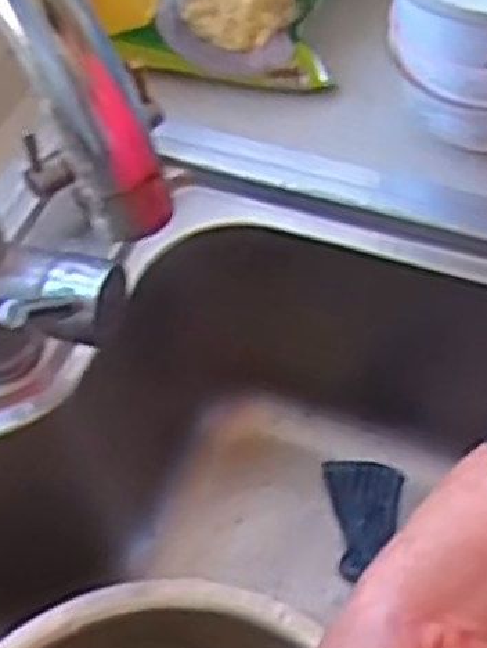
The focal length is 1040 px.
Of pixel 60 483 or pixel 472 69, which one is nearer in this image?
pixel 472 69

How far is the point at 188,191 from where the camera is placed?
0.65m

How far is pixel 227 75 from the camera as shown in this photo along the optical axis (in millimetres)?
671

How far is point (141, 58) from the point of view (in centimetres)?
67.1

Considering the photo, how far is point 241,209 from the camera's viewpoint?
2.093 feet

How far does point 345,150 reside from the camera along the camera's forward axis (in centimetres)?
65.3

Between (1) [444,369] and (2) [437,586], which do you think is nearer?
(2) [437,586]

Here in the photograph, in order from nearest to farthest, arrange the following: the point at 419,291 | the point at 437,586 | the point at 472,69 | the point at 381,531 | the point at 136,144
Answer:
the point at 136,144, the point at 437,586, the point at 472,69, the point at 419,291, the point at 381,531

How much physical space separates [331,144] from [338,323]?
11.5cm

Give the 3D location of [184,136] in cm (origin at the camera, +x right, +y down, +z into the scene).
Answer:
(-3.7, -11.9, 65.0)

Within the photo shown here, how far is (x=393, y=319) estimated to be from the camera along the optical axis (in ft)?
2.14

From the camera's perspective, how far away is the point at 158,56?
670 millimetres

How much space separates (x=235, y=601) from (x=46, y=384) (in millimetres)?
160

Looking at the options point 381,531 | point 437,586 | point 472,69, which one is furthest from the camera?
point 381,531

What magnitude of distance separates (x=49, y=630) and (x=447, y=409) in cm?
28.2

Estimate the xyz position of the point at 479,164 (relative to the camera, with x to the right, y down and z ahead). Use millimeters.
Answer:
(144, -97, 625)

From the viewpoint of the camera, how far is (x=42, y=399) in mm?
574

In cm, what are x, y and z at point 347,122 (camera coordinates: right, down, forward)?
(6.8, -13.1, 66.8)

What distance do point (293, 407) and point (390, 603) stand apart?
355 mm

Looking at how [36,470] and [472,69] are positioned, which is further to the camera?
[36,470]

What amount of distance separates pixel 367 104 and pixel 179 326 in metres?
0.20

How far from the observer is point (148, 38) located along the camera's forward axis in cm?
66.6

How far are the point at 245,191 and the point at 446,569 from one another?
1.045 ft
